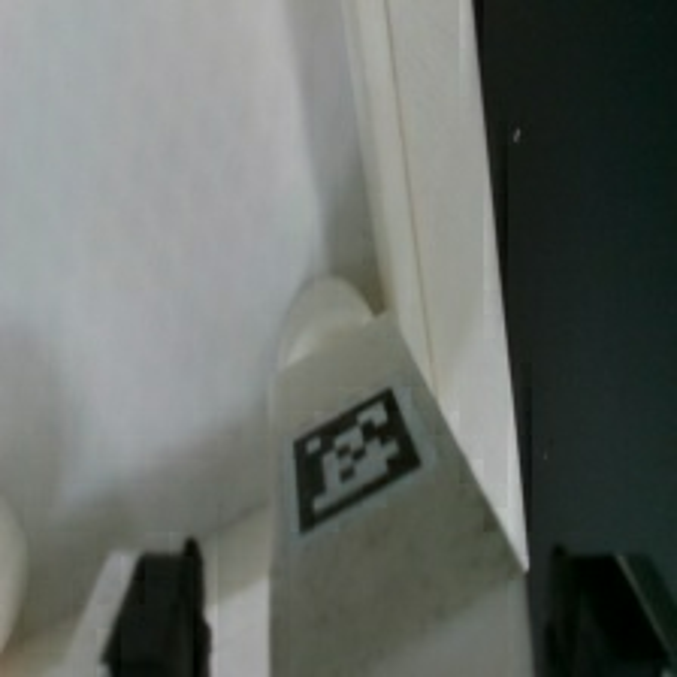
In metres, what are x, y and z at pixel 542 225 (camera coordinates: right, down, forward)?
(0.065, -0.020, 0.156)

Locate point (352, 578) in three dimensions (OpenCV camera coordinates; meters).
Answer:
(0.001, 0.020, 0.069)

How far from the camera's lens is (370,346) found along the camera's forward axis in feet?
0.352

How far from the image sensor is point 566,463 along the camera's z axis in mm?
170

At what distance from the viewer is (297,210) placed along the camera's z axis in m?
0.140

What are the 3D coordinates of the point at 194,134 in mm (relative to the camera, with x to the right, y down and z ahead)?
(-41, -31, 133)

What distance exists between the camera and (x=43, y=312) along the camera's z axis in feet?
0.441

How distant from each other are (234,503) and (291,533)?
0.252 feet

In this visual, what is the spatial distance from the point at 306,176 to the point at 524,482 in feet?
0.319

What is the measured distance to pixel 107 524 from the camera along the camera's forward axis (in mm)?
145

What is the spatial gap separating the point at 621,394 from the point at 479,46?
0.285 feet

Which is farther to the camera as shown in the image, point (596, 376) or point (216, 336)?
point (596, 376)

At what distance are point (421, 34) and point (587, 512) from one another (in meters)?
0.120

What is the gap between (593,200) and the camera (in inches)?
6.22

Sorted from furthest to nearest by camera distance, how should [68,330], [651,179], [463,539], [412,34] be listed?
[651,179] > [68,330] > [412,34] > [463,539]

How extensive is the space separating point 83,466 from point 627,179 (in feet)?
0.588

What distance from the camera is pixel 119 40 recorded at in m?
0.128

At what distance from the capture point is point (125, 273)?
136 millimetres

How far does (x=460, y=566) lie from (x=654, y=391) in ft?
0.469

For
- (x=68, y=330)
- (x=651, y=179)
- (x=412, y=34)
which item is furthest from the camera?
(x=651, y=179)

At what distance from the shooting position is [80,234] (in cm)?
13.3

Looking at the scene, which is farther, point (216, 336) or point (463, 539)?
point (216, 336)
